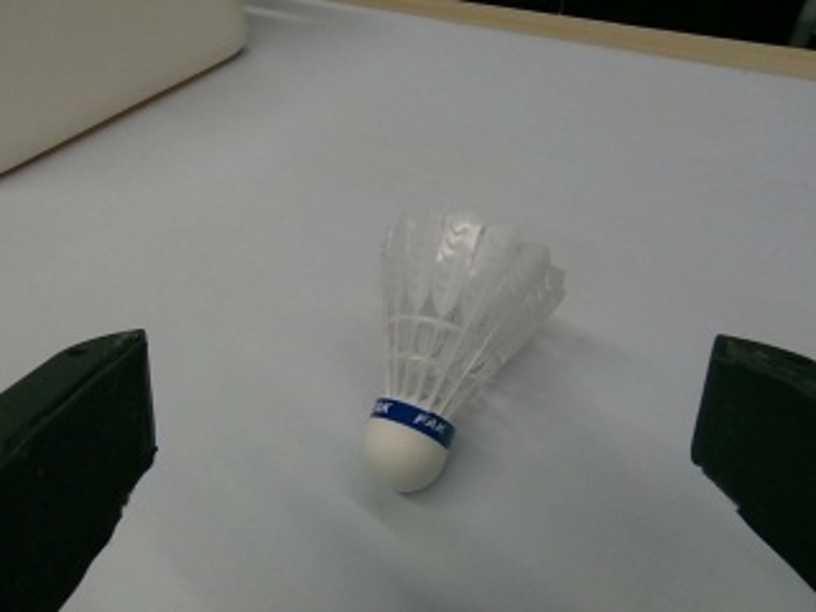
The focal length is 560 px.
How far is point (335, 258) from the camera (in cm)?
24.3
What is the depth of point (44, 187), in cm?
32.3
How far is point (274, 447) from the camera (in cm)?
18.3
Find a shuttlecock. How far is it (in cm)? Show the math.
Position in the image: (450, 342)
Edges: (368, 420), (503, 225)
Apparent size = sqrt((503 - 368)^2 + (420 - 225)^2) = 237 px
Actual size: about 7.0 cm
Distance from the camera = focal length * actual size / apparent size = 560 * 7.0 / 237 = 16.5 cm
